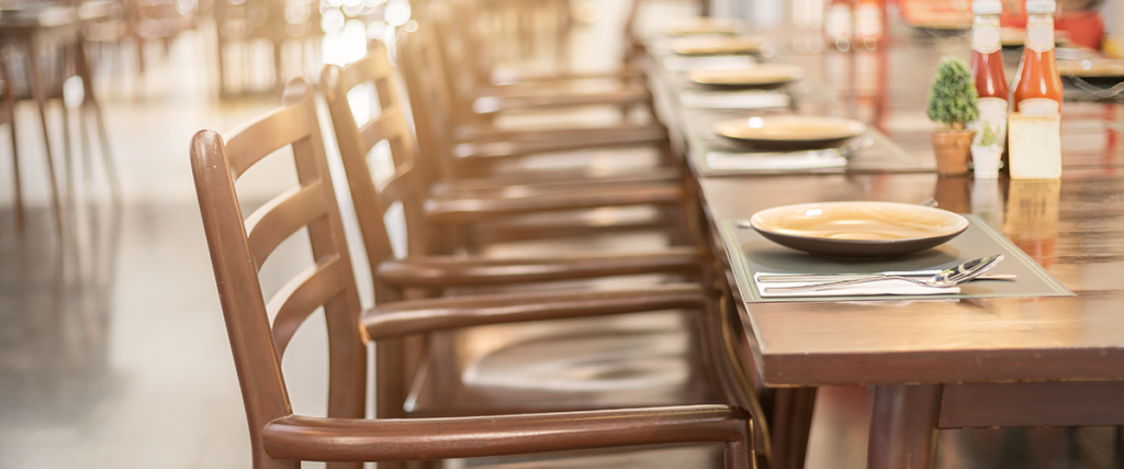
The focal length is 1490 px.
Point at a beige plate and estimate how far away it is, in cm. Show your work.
Pixel: (857, 229)
Opposite edges: (750, 222), (966, 229)
Span in pixels = √((966 - 750)² + (229 - 222)²) = 216 px
Real span ≈ 21.3 cm
Distance from the camera = focal length · real span / span in pixels = 1490 · 21.3 / 216 = 146.9 cm
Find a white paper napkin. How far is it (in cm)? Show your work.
Pixel: (850, 288)
Opposite edges: (757, 288), (957, 290)
Span in pixels = √((957 - 757)² + (290 - 288)²) = 200 px
Real span ≈ 17.5 cm
Distance from the camera = focal length · real span / span in pixels = 1490 · 17.5 / 200 = 130.4 cm
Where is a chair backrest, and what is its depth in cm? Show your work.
Pixel: (262, 241)
Opposite edges: (259, 120), (295, 464)
Span in pixels = √((295 - 259)² + (464 - 120)²) = 346 px
Real span ≈ 34.8 cm
Distance from the camera = focal length · real span / span in pixels = 1490 · 34.8 / 346 = 149.9 cm
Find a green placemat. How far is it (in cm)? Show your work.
Pixel: (940, 259)
Opposite edges: (731, 259), (1071, 292)
Span in pixels = √((1071 - 731)² + (292 - 259)²) = 342 px
Real span ≈ 32.0 cm
Distance from the camera = focal length · real span / span in pixels = 1490 · 32.0 / 342 = 139.4 cm
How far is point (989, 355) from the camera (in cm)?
117.0
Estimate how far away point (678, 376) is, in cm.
179.3
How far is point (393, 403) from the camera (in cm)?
175.8
